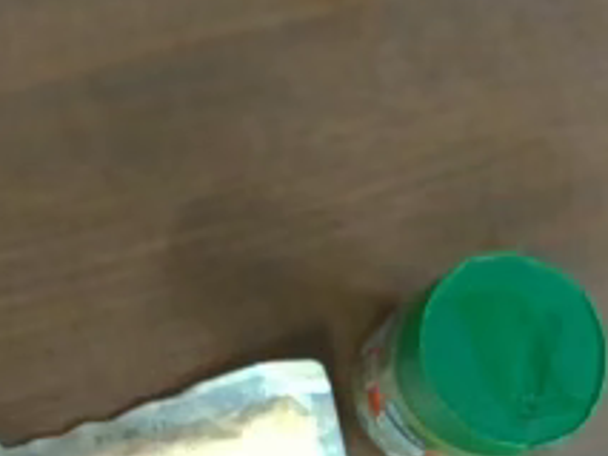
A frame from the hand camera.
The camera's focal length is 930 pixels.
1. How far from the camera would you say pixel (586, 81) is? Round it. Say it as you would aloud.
forty-five centimetres
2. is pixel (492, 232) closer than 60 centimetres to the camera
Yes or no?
yes
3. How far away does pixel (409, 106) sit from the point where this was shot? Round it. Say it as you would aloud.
forty-three centimetres
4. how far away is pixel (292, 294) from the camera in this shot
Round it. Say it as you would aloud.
thirty-eight centimetres
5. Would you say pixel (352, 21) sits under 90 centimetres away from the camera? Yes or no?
yes
